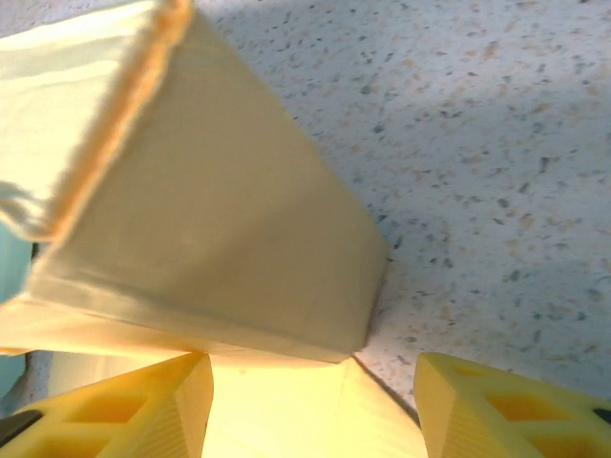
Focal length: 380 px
In this image, which is closer: the speckled table at (496,143) or the raised box wall at (220,229)?
the raised box wall
In this image, which is closer: the spot at (262,344) or the spot at (497,269)?
the spot at (262,344)
In this image, which is closer: the spot at (435,439) or the spot at (473,233)?
the spot at (435,439)
In this image, which is closer: the spot at (240,330) or the spot at (362,72)?
the spot at (240,330)
The spot at (486,225) is how far from the camera? Round it.
12 centimetres
Give the 3D distance separating the spot at (473,233) and the speckled table at (496,143). Round it.
3 centimetres
